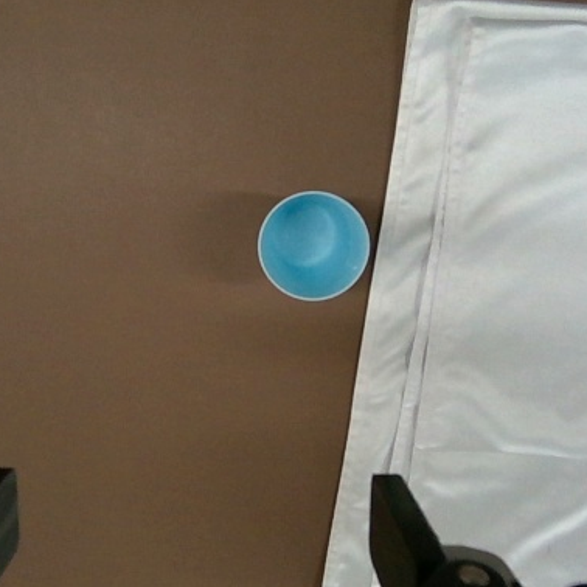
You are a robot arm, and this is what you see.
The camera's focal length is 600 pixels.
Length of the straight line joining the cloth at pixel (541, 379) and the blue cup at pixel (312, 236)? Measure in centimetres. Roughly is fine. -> Just about 23 cm.
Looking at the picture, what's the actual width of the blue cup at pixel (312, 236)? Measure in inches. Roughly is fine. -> Looks like 3 in.
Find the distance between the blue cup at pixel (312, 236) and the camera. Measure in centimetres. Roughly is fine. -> Somewhere near 50 cm.
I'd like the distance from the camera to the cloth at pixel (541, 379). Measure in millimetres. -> I'd estimate 508 mm.
